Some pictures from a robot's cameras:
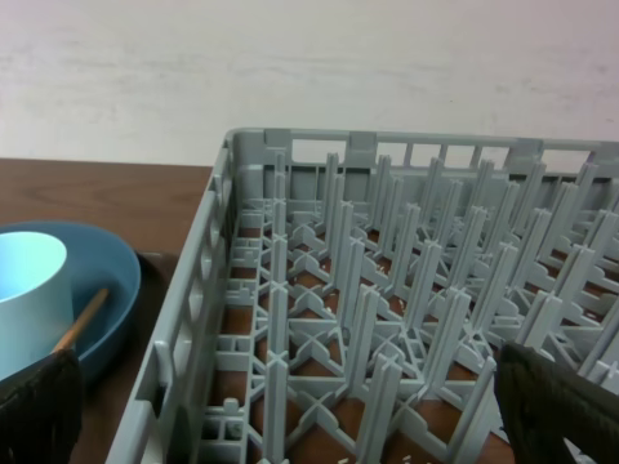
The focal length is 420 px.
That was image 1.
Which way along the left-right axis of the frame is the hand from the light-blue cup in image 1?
right
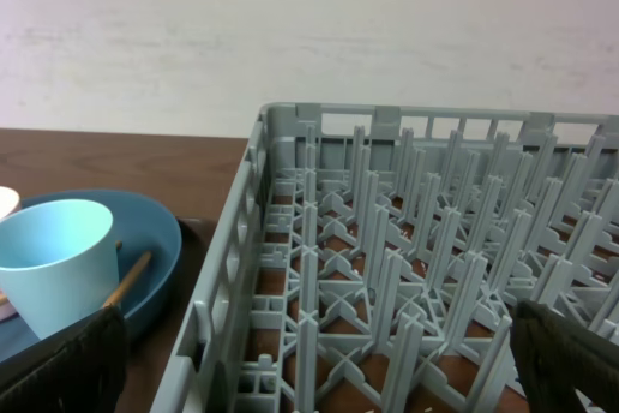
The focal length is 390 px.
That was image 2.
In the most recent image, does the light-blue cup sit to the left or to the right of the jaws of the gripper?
left
